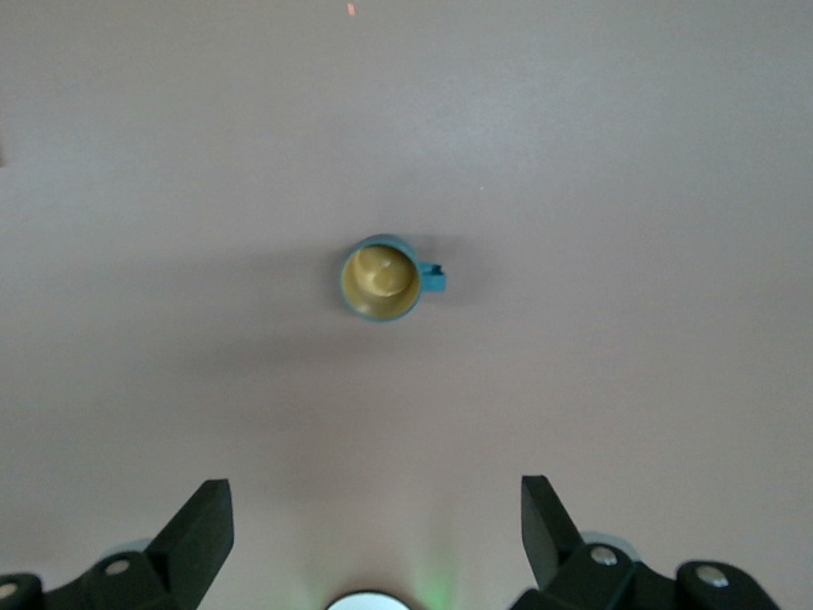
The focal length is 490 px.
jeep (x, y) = Jeep not visible.
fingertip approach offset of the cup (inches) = 17
